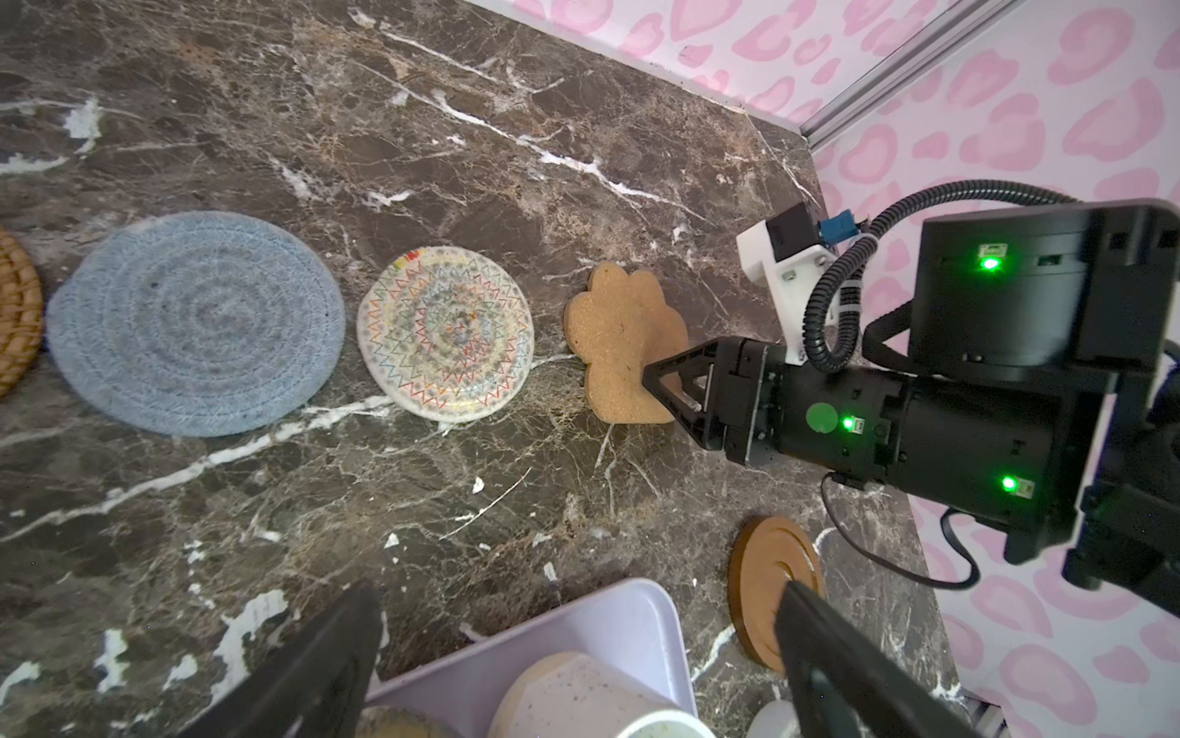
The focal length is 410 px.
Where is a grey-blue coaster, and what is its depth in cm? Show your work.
Position in the image: (194, 321)
Endpoints: (195, 211), (195, 436)
Span in pixels = 436 - 211 = 225 px
True span ~ 10.3 cm
Depth = focal length * true span / span in pixels = 410 * 10.3 / 225 = 18.8 cm
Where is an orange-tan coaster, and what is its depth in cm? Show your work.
Position in the image: (624, 331)
Endpoints: (625, 423), (627, 273)
Span in pixels = sqrt((627 - 625)**2 + (423 - 273)**2) = 150 px
True span ~ 11.3 cm
Depth = focal length * true span / span in pixels = 410 * 11.3 / 150 = 30.9 cm
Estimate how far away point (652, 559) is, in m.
0.30
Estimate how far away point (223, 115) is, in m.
0.23
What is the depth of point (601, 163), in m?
0.36
